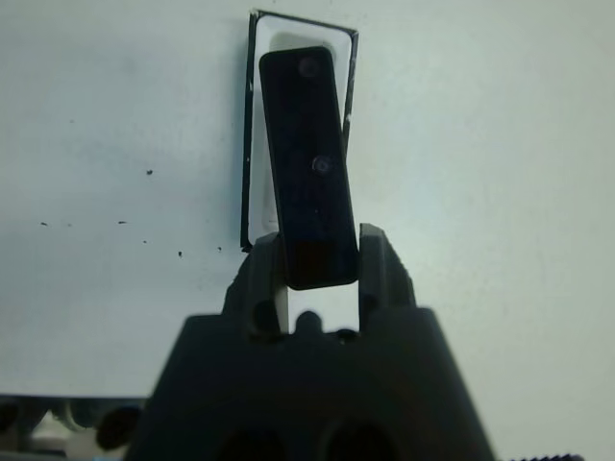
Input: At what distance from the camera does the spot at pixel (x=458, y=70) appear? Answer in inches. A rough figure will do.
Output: 7
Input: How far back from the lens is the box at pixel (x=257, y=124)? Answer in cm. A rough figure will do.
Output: 13
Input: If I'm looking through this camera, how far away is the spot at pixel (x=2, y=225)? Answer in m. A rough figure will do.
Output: 0.14
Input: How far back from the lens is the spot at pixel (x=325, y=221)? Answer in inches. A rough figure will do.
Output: 4
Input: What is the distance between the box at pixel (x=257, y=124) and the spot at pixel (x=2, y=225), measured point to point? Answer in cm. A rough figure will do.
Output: 14
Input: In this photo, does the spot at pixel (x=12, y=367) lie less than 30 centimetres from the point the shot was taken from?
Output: Yep
